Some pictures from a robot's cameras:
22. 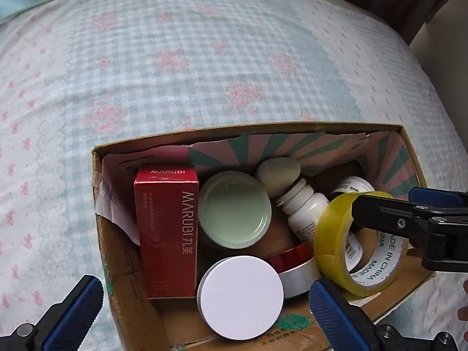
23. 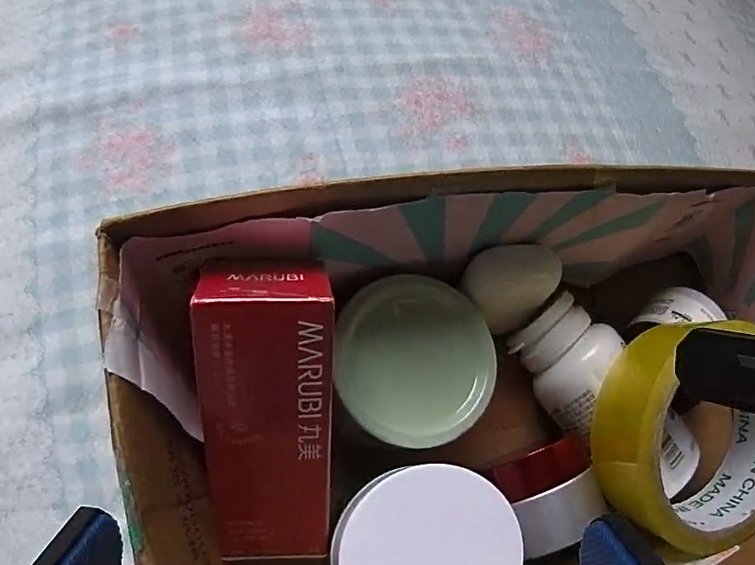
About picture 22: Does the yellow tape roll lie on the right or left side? right
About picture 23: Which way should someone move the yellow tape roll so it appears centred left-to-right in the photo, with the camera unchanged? left
